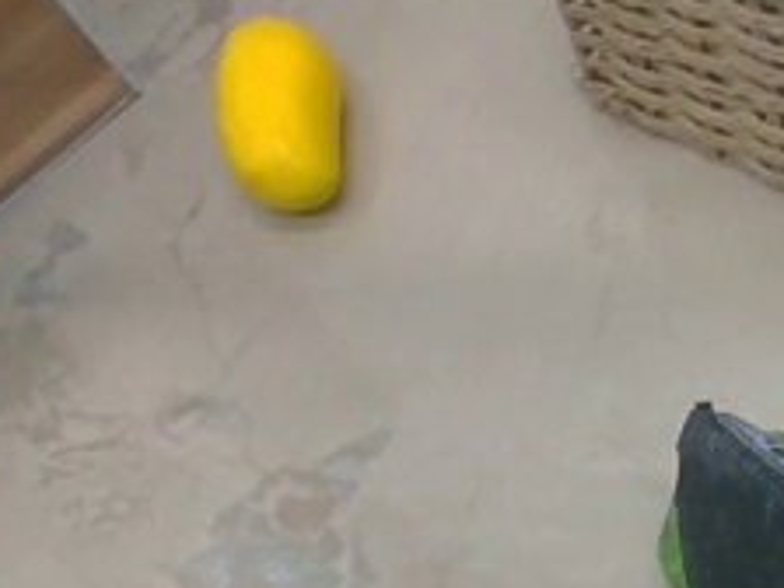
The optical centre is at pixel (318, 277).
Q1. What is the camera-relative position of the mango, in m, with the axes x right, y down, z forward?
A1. -0.016, -0.081, 0.675

